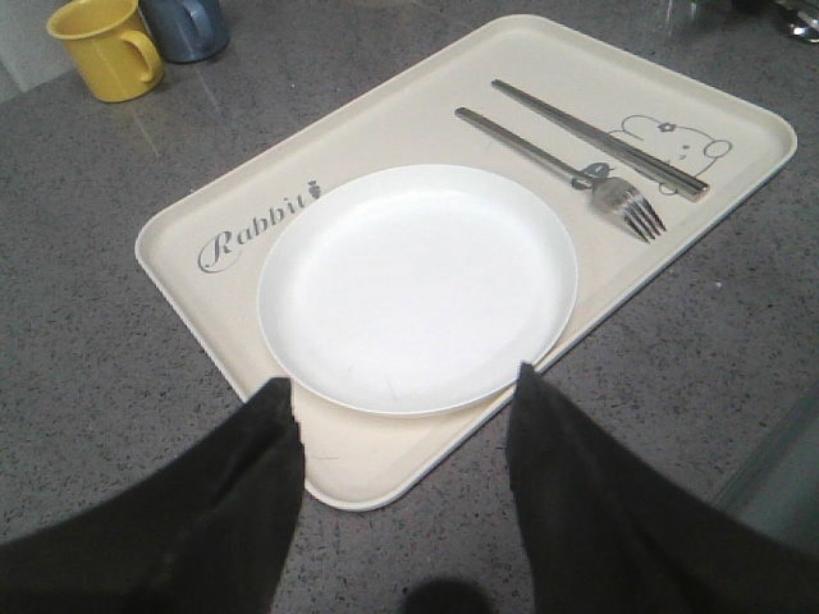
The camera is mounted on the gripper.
Depth estimate for the fork @ (616,195), please. I need it in cm.
38.2

I'm curious how wide the white plate @ (425,278) is. I need it in cm.
18.2

Camera distance of the tray @ (202,248) (cm)?
42.3

